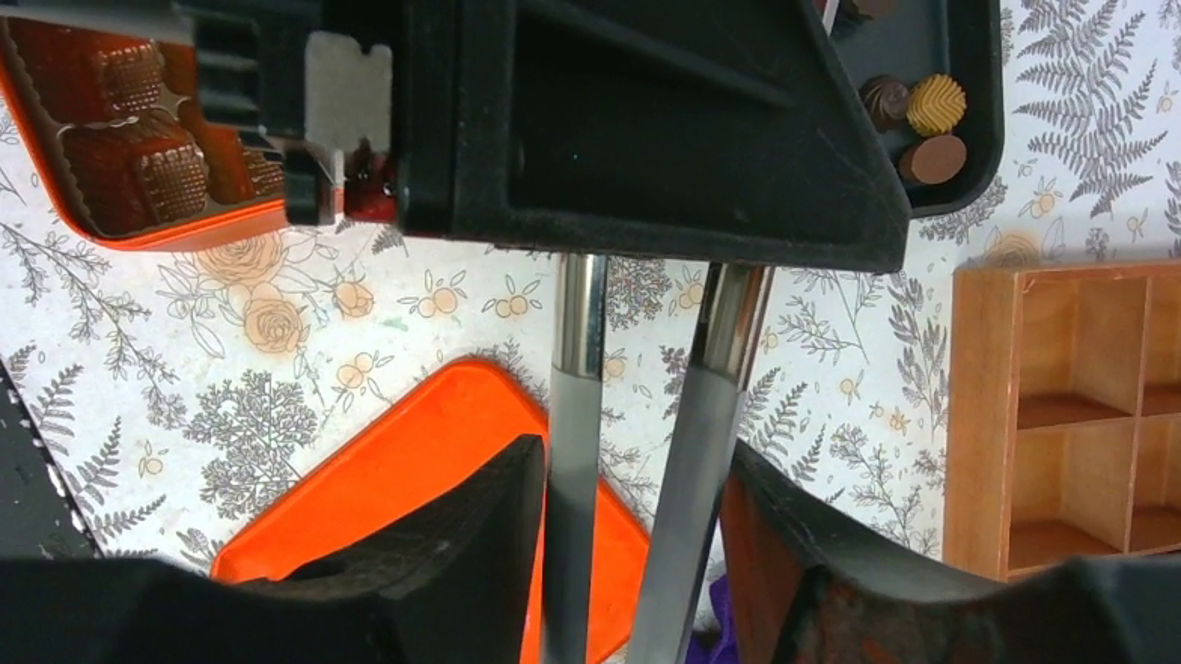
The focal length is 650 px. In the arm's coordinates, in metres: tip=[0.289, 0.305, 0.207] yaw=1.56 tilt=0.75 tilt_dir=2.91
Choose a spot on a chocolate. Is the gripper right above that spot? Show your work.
Chocolate: pixel (886, 94)
Going straight down, the gripper lands at: (629, 448)
Gap right in the picture ≈ 0.175 m
Gap up in the picture ≈ 0.133 m
Picture right, in the arm's axes = (cos(yaw), sin(yaw)) = (cos(1.56), sin(1.56)) = (0.011, 1.000)
Picture up, in the arm's axes = (-sin(yaw), cos(yaw)) = (-1.000, 0.011)
Move = gap right · picture right + gap up · picture up = 0.175 · (0.011, 1.000) + 0.133 · (-1.000, 0.011) = (-0.131, 0.176) m
New position = tip + move = (0.289, 0.305) + (-0.131, 0.176) = (0.158, 0.481) m
Distance to move = √((-0.131)² + 0.176²) = 0.219 m
Lined up (within 0.02 m)? 0.219 ≥ 0.02, so no
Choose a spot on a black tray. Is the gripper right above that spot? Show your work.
Black tray: pixel (939, 33)
Going straight down, the gripper lands at: (629, 448)
Gap right in the picture ≈ 0.216 m
Gap up in the picture ≈ 0.171 m
Picture right, in the arm's axes = (cos(yaw), sin(yaw)) = (cos(1.56), sin(1.56)) = (0.011, 1.000)
Picture up, in the arm's axes = (-sin(yaw), cos(yaw)) = (-1.000, 0.011)
Move = gap right · picture right + gap up · picture up = 0.216 · (0.011, 1.000) + 0.171 · (-1.000, 0.011) = (-0.169, 0.218) m
New position = tip + move = (0.289, 0.305) + (-0.169, 0.218) = (0.120, 0.523) m
Distance to move = √((-0.169)² + 0.218²) = 0.276 m
Lined up (within 0.02 m)? 0.276 ≥ 0.02, so no
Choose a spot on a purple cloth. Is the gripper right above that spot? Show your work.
Purple cloth: pixel (717, 658)
Going straight down, the gripper lands at: (629, 448)
Gap right in the picture ≈ 0.085 m
Gap up in the picture ≈ -0.174 m
Picture right, in the arm's axes = (cos(yaw), sin(yaw)) = (cos(1.56), sin(1.56)) = (0.011, 1.000)
Picture up, in the arm's axes = (-sin(yaw), cos(yaw)) = (-1.000, 0.011)
Move = gap right · picture right + gap up · picture up = 0.085 · (0.011, 1.000) + (-0.174) · (-1.000, 0.011) = (0.175, 0.083) m
New position = tip + move = (0.289, 0.305) + (0.175, 0.083) = (0.464, 0.388) m
Distance to move = √(0.175² + 0.083²) = 0.194 m
Lined up (within 0.02 m)? 0.194 ≥ 0.02, so no
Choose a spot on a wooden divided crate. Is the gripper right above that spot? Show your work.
Wooden divided crate: pixel (1107, 444)
Going straight down, the gripper lands at: (629, 448)
Gap right in the picture ≈ 0.327 m
Gap up in the picture ≈ -0.063 m
Picture right, in the arm's axes = (cos(yaw), sin(yaw)) = (cos(1.56), sin(1.56)) = (0.011, 1.000)
Picture up, in the arm's axes = (-sin(yaw), cos(yaw)) = (-1.000, 0.011)
Move = gap right · picture right + gap up · picture up = 0.327 · (0.011, 1.000) + (-0.063) · (-1.000, 0.011) = (0.067, 0.326) m
New position = tip + move = (0.289, 0.305) + (0.067, 0.326) = (0.356, 0.631) m
Distance to move = √(0.067² + 0.326²) = 0.333 m
Lined up (within 0.02 m)? 0.333 ≥ 0.02, so no
